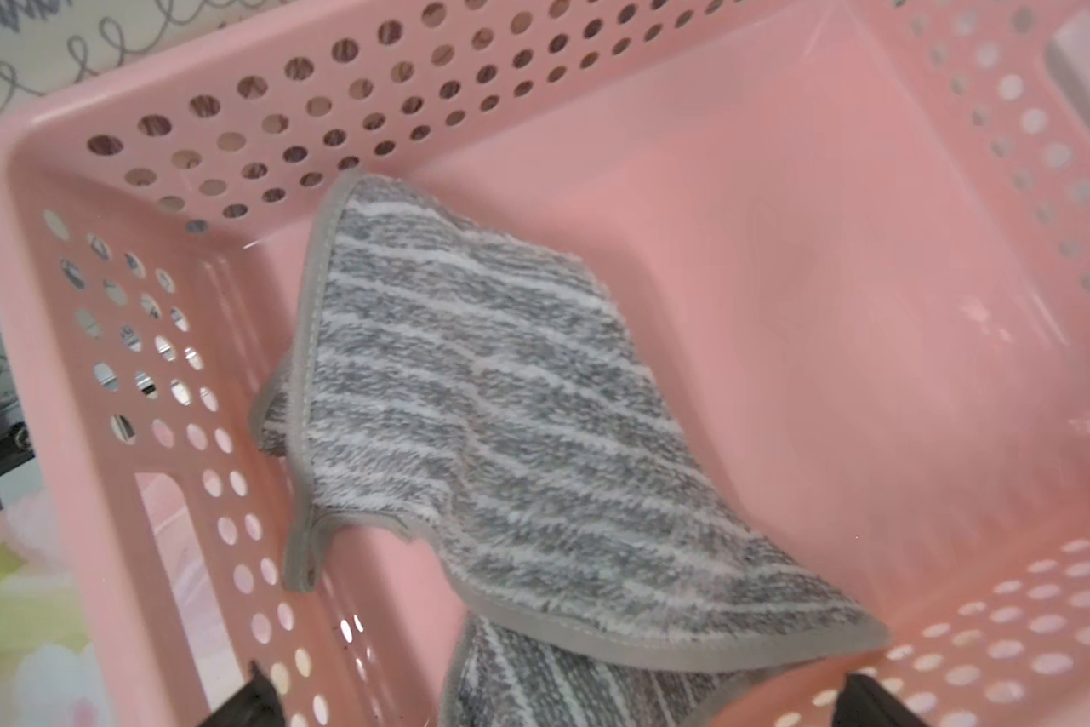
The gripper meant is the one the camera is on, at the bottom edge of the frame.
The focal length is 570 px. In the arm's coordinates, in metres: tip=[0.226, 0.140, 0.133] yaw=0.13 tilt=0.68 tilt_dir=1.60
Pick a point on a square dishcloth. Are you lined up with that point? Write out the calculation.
Square dishcloth: at (522, 451)
Spot straight below the gripper: (541, 622)
Gap right in the picture ≈ -0.006 m
Gap up in the picture ≈ 0.047 m
Picture right, in the arm's axes = (cos(yaw), sin(yaw)) = (cos(0.13), sin(0.13)) = (0.992, 0.130)
Picture up, in the arm's axes = (-sin(yaw), cos(yaw)) = (-0.130, 0.992)
Move = gap right × picture right + gap up × picture up = -0.006 × (0.992, 0.130) + 0.047 × (-0.130, 0.992) = (-0.012, 0.046) m
New position = tip + move = (0.226, 0.140) + (-0.012, 0.046) = (0.214, 0.186) m
Length of the move = √((-0.012)² + 0.046²) = 0.048 m
Lined up (within 0.02 m)? 0.048 ≥ 0.02, so no
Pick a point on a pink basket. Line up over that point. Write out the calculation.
Pink basket: at (19, 259)
Spot straight below the gripper: (541, 622)
Gap right in the picture ≈ -0.134 m
Gap up in the picture ≈ 0.090 m
Picture right, in the arm's axes = (cos(yaw), sin(yaw)) = (cos(0.13), sin(0.13)) = (0.992, 0.130)
Picture up, in the arm's axes = (-sin(yaw), cos(yaw)) = (-0.130, 0.992)
Move = gap right × picture right + gap up × picture up = -0.134 × (0.992, 0.130) + 0.090 × (-0.130, 0.992) = (-0.145, 0.072) m
New position = tip + move = (0.226, 0.140) + (-0.145, 0.072) = (0.081, 0.212) m
Length of the move = √((-0.145)² + 0.072²) = 0.162 m
Lined up already (within 0.02 m)? 0.162 ≥ 0.02, so no
